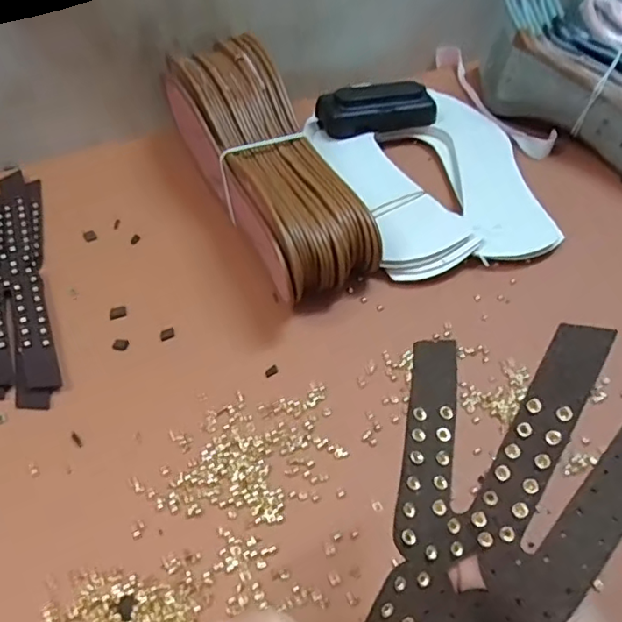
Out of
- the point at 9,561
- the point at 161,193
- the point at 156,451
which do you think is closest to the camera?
the point at 9,561

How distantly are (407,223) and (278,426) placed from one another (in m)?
0.19

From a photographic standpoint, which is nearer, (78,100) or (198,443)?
(198,443)

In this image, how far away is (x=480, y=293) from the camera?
1.384 ft

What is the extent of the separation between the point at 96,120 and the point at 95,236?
13.4 cm

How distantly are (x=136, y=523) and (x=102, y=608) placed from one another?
0.138 feet

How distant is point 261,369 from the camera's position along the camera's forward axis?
37.2 centimetres

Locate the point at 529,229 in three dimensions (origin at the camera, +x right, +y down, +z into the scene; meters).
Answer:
(0.173, -0.064, 0.455)

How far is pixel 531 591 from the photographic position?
7.52 inches

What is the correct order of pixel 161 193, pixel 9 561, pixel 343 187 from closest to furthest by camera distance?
pixel 9 561
pixel 343 187
pixel 161 193

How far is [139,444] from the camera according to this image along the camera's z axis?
1.093 ft

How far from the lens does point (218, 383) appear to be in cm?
36.3

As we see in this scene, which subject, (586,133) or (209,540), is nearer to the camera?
(209,540)

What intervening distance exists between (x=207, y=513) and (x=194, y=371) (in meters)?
0.09

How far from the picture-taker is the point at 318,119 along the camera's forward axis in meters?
0.54

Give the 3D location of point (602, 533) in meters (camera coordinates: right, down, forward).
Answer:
(0.099, 0.076, 0.194)

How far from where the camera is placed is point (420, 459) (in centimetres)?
20.9

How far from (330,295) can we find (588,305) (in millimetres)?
187

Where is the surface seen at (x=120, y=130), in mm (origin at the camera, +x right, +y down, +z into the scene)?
(-173, -164, 526)

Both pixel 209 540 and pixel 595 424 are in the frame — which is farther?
pixel 595 424

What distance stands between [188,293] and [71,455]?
0.14 m

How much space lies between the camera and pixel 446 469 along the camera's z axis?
0.688 ft

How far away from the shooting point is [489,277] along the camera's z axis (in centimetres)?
43.2
